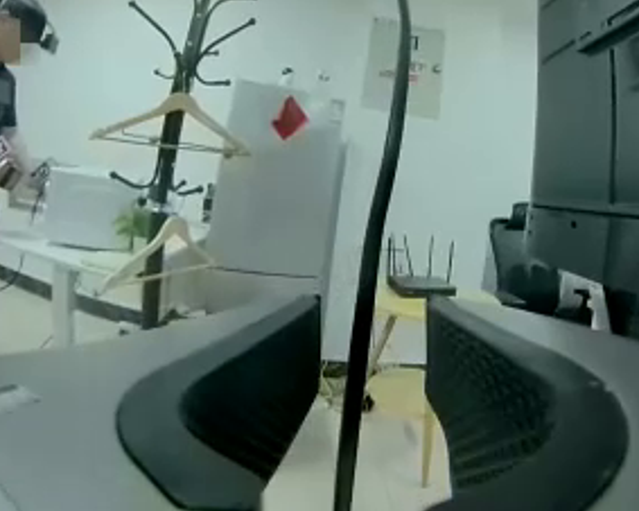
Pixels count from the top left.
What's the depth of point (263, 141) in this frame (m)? 1.4
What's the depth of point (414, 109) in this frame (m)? 1.8
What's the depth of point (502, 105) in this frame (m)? 1.8
